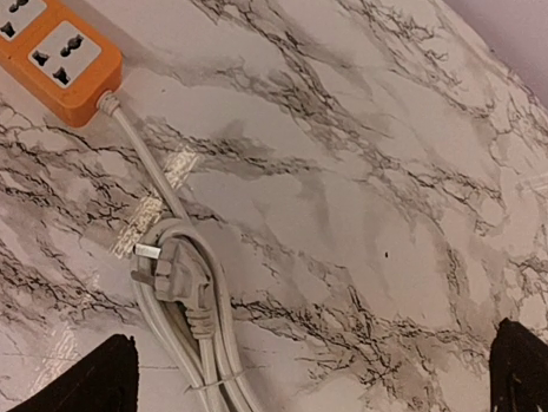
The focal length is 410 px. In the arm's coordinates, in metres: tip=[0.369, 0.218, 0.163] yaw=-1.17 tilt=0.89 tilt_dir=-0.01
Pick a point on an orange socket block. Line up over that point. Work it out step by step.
Orange socket block: pixel (65, 63)
Spot straight below the gripper: (205, 324)
Offset right in the image ≈ -0.094 m
Offset up in the image ≈ 0.137 m
Image right, in the arm's axes = (cos(yaw), sin(yaw)) = (cos(-1.17), sin(-1.17)) = (0.390, -0.921)
Image up, in the arm's axes = (-sin(yaw), cos(yaw)) = (0.921, 0.390)
Move = offset right * image right + offset up * image up = -0.094 * (0.390, -0.921) + 0.137 * (0.921, 0.390) = (0.090, 0.140) m
Goal = tip + move = (0.369, 0.218) + (0.090, 0.140) = (0.459, 0.358) m
Length of the move = sqrt(0.090^2 + 0.140^2) = 0.166 m
Already lined up (within 0.02 m)? 0.166 >= 0.02, so no
